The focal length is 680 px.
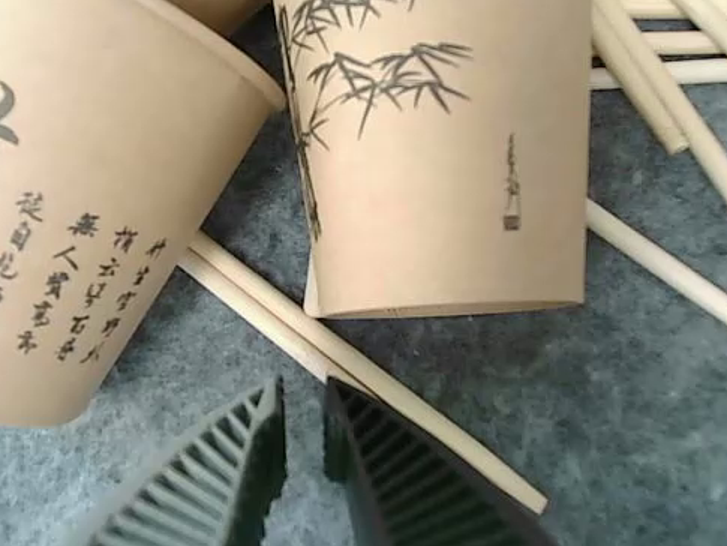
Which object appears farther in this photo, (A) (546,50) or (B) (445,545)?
(A) (546,50)

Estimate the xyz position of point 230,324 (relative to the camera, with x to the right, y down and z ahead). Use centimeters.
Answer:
(-3.4, 1.3, 17.3)

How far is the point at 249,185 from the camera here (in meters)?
0.184

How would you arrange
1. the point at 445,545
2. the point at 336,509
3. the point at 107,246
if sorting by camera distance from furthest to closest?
the point at 336,509
the point at 107,246
the point at 445,545

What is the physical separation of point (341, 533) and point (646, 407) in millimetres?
75

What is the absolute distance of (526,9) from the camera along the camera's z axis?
0.386 feet

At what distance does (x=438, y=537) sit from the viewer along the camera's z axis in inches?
3.44

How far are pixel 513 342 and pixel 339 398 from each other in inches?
2.12

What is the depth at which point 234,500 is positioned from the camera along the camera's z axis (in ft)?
0.308

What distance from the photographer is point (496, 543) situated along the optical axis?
0.086 meters

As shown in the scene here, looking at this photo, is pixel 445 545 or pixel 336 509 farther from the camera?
pixel 336 509

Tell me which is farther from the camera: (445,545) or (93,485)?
(93,485)

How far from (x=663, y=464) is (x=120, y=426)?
128mm

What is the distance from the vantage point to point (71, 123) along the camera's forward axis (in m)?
0.121

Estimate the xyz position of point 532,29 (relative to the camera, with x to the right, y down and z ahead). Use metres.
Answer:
(0.029, -0.042, 0.118)

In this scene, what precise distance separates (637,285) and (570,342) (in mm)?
21

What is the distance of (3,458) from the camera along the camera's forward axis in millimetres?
170

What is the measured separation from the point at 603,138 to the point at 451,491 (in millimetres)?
112

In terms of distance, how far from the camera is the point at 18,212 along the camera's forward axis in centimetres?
12.3

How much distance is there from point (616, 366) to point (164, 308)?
0.113m

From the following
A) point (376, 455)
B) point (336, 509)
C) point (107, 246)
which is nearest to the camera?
point (376, 455)

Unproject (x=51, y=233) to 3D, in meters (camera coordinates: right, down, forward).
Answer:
(-0.058, -0.007, 0.125)

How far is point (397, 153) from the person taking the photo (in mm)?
118
